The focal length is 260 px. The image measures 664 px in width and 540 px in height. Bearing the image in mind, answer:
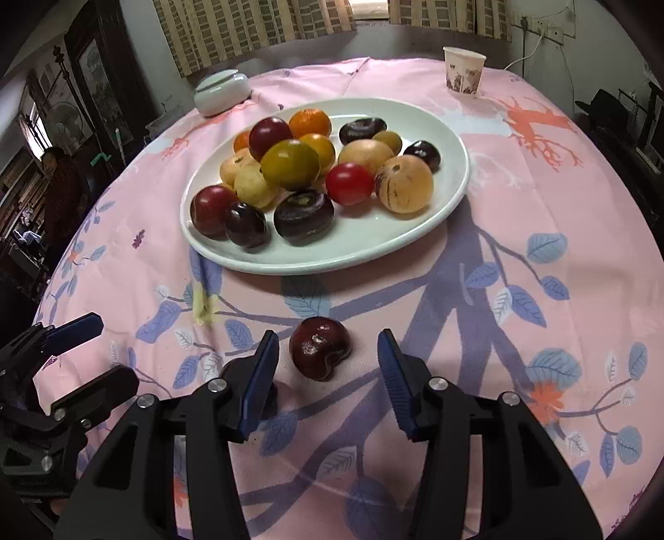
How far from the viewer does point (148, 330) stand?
16.6cm

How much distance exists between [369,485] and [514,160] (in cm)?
29.7

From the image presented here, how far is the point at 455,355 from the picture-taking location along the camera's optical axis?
0.396 ft

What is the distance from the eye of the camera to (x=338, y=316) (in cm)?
15.0

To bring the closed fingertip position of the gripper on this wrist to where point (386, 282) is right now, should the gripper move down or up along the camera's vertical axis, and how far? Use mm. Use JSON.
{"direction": "up", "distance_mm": 30}

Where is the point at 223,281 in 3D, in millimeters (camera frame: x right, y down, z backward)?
(-79, 7, -180)

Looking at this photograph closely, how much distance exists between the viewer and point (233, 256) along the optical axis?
6.75 inches

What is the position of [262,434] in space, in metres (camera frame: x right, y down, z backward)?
(-0.036, 0.089, -0.116)

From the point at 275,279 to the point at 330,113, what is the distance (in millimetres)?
223

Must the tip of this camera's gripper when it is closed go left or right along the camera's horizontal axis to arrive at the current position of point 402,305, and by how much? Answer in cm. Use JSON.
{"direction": "right", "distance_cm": 4.2}

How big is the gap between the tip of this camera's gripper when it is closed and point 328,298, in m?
0.034

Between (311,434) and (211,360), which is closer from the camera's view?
(311,434)

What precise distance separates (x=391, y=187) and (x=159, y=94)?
5.865 feet

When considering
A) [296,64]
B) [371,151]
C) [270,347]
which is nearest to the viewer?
[270,347]

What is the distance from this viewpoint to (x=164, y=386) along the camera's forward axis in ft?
0.451

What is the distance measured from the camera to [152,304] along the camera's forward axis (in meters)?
0.181

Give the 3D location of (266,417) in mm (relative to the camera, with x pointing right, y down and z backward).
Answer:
(-34, 80, -121)

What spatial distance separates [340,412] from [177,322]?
134 mm

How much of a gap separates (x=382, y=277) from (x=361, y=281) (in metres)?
0.014

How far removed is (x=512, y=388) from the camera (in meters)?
0.101

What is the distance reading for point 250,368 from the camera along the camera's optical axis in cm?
8.9

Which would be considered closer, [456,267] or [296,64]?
[456,267]

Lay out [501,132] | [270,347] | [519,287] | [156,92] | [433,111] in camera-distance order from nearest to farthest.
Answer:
[270,347] → [519,287] → [501,132] → [433,111] → [156,92]

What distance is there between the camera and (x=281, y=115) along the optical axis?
27.0cm

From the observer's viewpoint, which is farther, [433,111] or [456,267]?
[433,111]

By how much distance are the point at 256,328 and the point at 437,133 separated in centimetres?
22.7

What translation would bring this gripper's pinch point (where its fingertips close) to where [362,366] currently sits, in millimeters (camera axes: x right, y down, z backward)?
(17, 15, -1)
